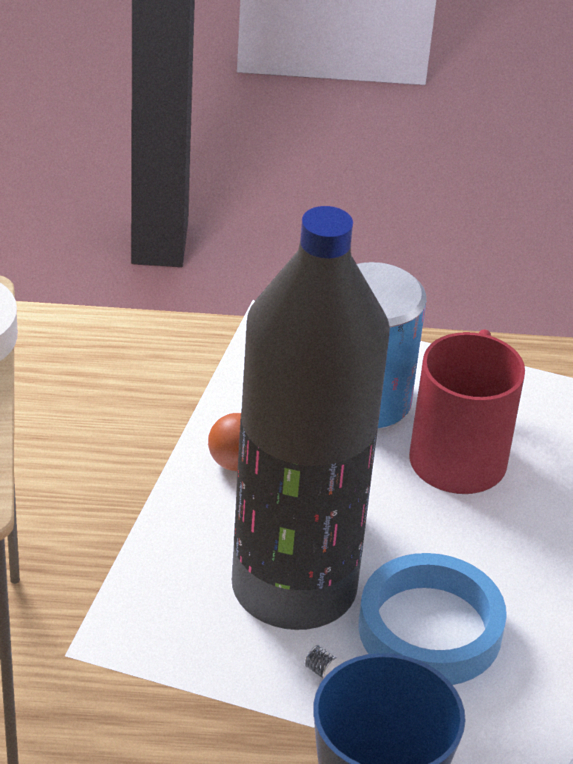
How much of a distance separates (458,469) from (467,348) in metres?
0.090

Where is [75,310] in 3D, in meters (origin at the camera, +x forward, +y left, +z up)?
(1.483, 0.170, 0.057)

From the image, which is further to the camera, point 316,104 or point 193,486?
point 316,104

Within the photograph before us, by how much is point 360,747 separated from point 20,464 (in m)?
0.359

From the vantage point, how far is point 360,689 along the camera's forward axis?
1.111m

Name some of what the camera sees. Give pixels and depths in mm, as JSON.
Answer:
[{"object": "mug", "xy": [465, 425], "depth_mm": 1306}]

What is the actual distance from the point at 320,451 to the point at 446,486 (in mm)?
238

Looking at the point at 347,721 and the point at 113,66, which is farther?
the point at 113,66

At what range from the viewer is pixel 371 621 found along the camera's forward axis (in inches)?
48.11

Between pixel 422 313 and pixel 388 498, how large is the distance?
0.449 ft

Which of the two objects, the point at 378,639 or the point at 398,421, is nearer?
the point at 378,639

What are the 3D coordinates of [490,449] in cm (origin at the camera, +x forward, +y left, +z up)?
(132.6, -14.7, -4.9)

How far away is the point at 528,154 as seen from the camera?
3.152 meters

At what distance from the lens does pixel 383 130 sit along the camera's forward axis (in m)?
3.179

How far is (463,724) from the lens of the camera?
1.066 m

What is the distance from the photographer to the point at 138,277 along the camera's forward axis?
283.5 centimetres

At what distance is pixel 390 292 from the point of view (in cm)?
134.8

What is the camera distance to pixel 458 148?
10.339 feet
